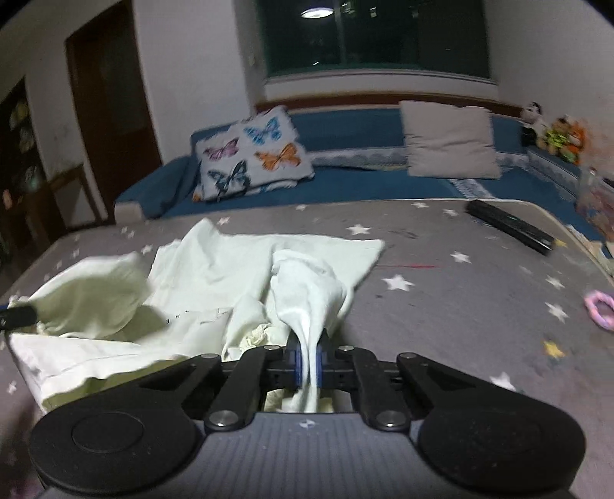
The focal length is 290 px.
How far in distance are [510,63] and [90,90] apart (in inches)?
144.93

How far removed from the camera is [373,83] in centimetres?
197.1

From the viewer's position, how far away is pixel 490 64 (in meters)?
1.738

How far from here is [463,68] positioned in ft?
6.056

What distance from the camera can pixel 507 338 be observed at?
213 mm

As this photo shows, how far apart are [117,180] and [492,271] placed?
2942 mm

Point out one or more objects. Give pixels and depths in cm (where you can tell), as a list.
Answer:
- crumpled pale green garment (238, 264): 35.2 cm
- black remote (510, 227): 34.0 cm
- pink ring (601, 309)

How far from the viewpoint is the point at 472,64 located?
70.65 inches

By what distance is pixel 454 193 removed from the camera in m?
1.264

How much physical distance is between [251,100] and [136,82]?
45.64 inches

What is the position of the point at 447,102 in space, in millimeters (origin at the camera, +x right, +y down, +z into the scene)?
(1089, -1264, 1749)

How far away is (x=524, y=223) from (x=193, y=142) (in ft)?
6.391

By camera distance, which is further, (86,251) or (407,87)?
(407,87)

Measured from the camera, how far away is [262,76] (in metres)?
2.005

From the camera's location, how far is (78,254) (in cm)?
49.0

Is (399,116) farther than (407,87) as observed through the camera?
No

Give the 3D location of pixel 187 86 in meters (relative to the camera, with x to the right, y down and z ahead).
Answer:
(-0.854, -1.279, 1.621)

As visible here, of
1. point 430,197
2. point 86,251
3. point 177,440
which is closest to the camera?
point 177,440
